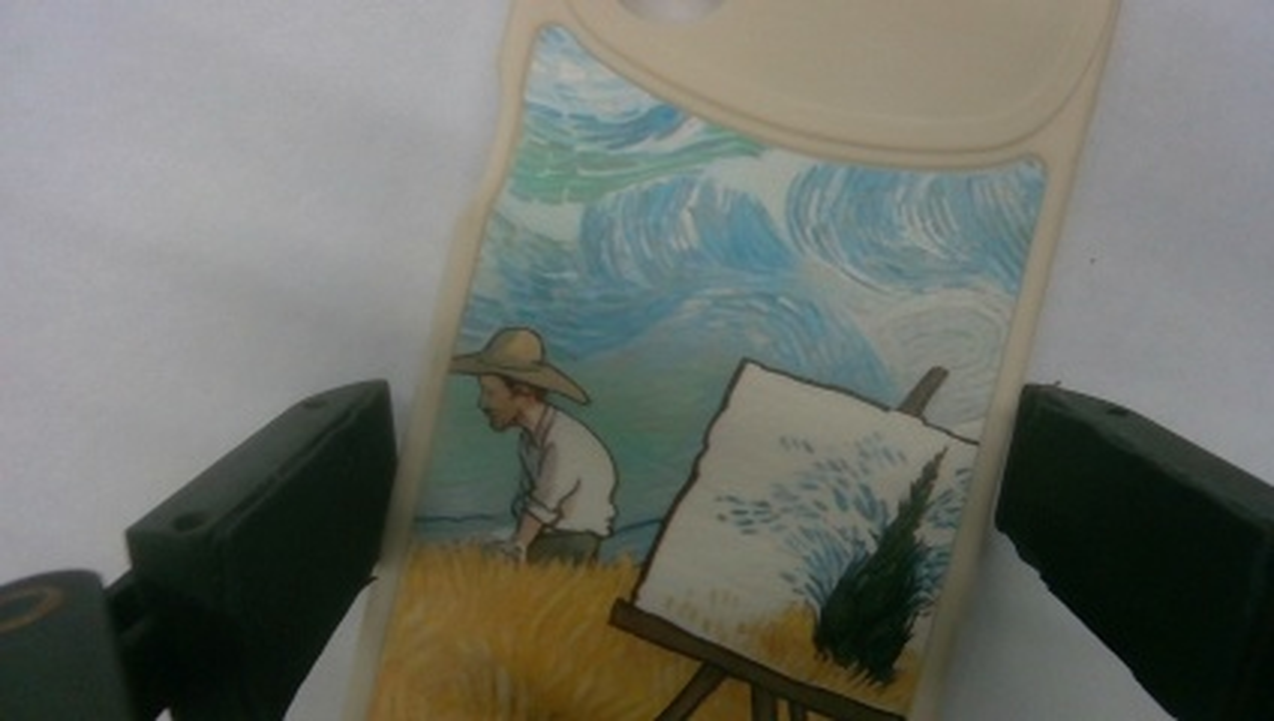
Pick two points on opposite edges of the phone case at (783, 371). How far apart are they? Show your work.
Physical span ≈ 7.5 cm
Opposite edges: (448, 288), (1008, 427)
Span in pixels = √((1008 − 448)² + (427 − 288)²) = 577 px
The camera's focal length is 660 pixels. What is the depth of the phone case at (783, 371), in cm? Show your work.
Depth = focal length × physical span ÷ span in pixels = 660 × 7.5 ÷ 577 = 8.6 cm
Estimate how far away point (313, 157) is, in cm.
10.3
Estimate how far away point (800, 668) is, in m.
0.082
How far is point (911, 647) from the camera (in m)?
0.083
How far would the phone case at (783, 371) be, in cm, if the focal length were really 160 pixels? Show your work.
Depth = focal length × physical span ÷ span in pixels = 160 × 7.5 ÷ 577 = 2.1 cm
